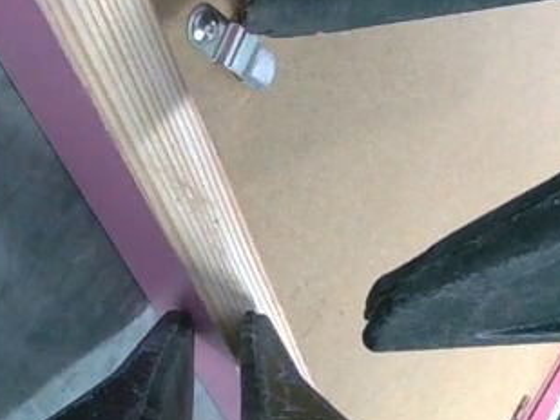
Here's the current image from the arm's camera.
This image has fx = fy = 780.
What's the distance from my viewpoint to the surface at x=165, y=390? That's 10.2 centimetres.
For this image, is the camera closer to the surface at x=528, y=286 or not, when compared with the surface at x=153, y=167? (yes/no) yes
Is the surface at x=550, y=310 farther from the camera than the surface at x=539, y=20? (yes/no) no
